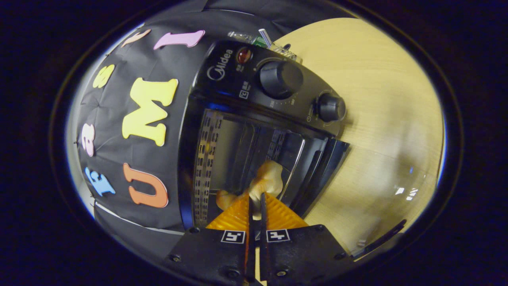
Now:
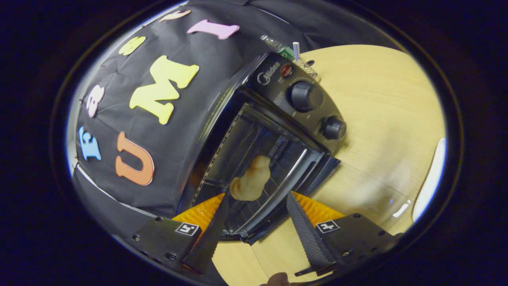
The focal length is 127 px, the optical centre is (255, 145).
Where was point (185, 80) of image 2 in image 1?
[168, 97]
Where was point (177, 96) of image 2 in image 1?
[165, 114]
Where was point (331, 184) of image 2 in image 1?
[345, 171]
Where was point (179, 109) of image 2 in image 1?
[172, 126]
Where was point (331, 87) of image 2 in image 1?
[316, 65]
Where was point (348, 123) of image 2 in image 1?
[345, 97]
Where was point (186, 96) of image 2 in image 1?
[174, 112]
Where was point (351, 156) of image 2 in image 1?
[359, 134]
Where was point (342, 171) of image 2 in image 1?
[353, 153]
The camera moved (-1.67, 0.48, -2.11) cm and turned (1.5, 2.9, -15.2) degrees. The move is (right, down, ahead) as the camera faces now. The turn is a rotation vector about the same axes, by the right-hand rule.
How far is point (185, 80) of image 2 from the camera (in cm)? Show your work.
Match in image 1: (168, 97)
Lens distortion: too large to triangulate
Depth ≈ 46.3 cm
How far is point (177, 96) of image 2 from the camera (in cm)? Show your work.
Match in image 1: (165, 114)
Lens distortion: too large to triangulate
Depth ≈ 47.5 cm
